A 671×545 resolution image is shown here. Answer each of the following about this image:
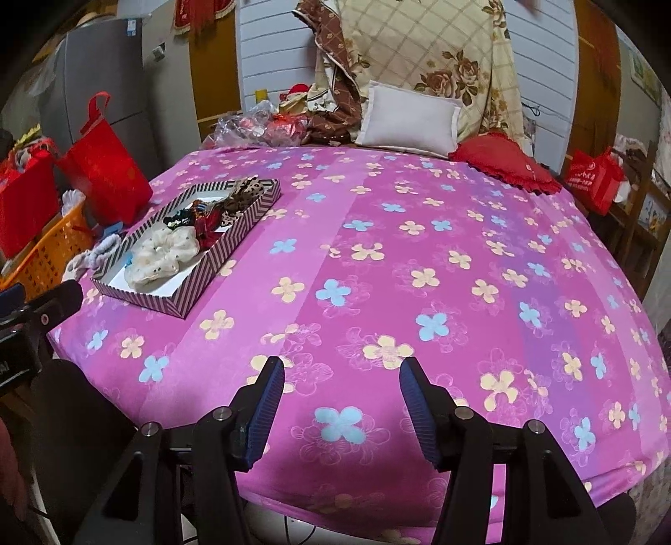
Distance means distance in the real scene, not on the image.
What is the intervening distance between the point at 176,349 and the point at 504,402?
335mm

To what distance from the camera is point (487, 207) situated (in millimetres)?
467

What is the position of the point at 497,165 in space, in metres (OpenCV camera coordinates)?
(0.511, -0.422, 0.633)

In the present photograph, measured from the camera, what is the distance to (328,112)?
0.869m

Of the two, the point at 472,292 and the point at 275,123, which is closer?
the point at 472,292

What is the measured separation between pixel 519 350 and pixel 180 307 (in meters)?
0.382

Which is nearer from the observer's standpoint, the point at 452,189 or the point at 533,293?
the point at 533,293

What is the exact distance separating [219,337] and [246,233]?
0.192 m

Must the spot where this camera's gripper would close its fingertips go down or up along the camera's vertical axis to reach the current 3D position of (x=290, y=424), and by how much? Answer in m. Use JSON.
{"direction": "down", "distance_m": 0.066}

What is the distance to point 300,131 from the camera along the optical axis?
90.1 centimetres

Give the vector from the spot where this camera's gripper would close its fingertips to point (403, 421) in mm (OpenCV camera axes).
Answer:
(52, 65, 60)

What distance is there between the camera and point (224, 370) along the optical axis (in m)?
0.222

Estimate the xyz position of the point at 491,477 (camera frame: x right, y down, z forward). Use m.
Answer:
(0.039, 0.046, 0.045)

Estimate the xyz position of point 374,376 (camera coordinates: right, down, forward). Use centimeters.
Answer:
(3.2, 7.0, 22.0)

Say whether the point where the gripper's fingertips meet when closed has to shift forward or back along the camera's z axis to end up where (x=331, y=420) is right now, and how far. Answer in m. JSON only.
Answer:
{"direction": "forward", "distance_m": 0.064}

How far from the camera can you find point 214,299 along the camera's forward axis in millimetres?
287

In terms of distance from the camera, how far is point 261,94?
977mm

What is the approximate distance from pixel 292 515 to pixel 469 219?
50.1 centimetres

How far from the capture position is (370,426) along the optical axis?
0.616ft

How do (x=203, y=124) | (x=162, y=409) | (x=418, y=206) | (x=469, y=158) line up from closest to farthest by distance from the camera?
(x=162, y=409), (x=418, y=206), (x=469, y=158), (x=203, y=124)

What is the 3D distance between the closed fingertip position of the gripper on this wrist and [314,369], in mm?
103

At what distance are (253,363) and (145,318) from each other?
0.176m

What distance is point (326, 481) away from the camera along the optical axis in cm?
15.6

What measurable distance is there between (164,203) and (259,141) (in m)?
0.575

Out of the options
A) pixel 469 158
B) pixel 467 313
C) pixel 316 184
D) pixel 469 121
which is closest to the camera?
pixel 467 313

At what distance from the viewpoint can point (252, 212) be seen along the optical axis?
38.3 cm

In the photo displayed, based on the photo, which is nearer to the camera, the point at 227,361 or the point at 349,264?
the point at 227,361
